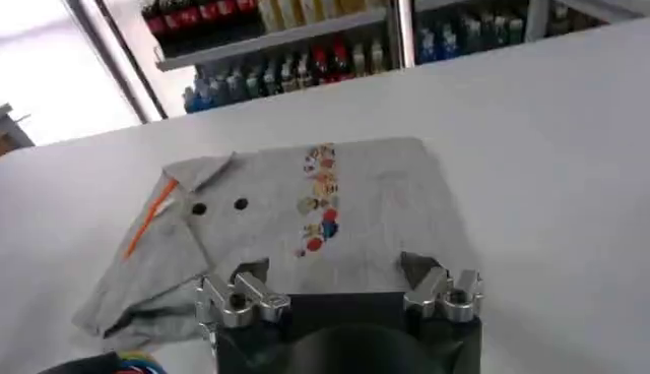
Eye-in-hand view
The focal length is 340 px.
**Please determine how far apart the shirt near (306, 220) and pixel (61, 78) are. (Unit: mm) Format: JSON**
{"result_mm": 2554}

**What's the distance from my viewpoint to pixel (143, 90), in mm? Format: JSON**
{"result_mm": 2096}

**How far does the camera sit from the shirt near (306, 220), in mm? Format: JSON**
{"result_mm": 314}

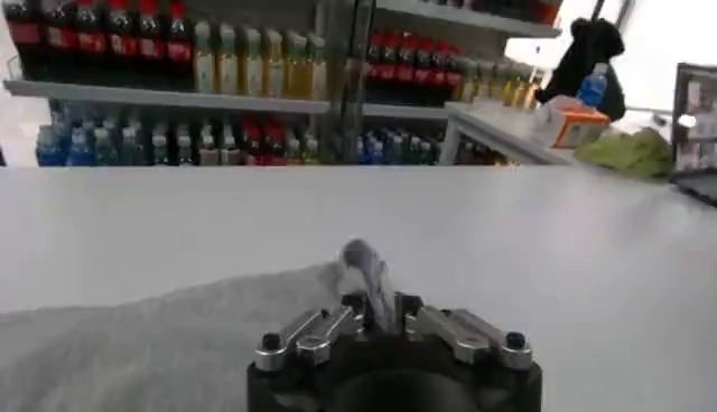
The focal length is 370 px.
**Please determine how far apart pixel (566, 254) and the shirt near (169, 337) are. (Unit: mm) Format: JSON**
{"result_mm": 433}

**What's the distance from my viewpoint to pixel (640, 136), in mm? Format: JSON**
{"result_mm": 848}

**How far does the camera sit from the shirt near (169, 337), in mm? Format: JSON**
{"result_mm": 256}

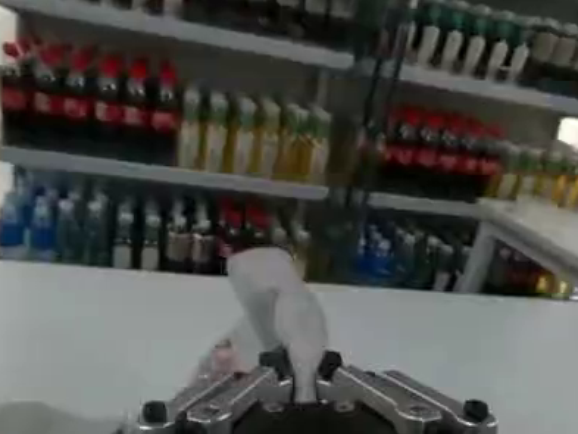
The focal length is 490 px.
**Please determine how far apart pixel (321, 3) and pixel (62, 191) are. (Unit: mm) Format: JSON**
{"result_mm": 882}

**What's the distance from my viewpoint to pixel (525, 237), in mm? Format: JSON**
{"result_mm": 1182}

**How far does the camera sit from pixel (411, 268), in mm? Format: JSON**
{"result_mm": 1553}

